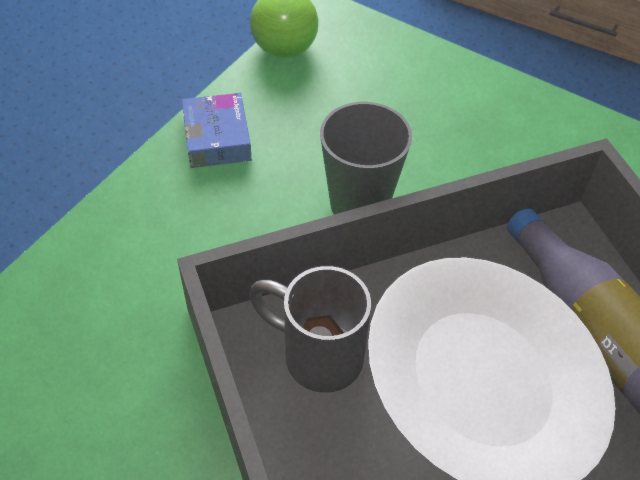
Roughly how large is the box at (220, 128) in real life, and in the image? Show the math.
Actual span: about 5.9 cm
Edges: (186, 133), (246, 126)
Span in pixels = sqrt((246 - 186)^2 + (133 - 126)^2) = 60 px
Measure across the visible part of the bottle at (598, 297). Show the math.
Actual span: about 4.7 cm
Edges: (576, 314), (623, 281)
Span in pixels = sqrt((623 - 576)^2 + (314 - 281)^2) = 57 px
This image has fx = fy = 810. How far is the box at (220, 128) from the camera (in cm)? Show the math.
Depth = focal length * actual span / span in pixels = 810 * 5.9 / 60 = 79.7 cm
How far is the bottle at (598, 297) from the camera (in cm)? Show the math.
Depth = focal length * actual span / span in pixels = 810 * 4.7 / 57 = 66.8 cm
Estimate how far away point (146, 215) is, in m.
0.767
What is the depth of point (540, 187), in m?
0.738
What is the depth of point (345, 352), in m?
0.610
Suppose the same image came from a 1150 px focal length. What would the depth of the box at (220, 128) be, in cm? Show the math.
Depth = focal length * actual span / span in pixels = 1150 * 5.9 / 60 = 113.1 cm
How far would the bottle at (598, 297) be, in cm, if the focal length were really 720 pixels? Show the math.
Depth = focal length * actual span / span in pixels = 720 * 4.7 / 57 = 59.4 cm
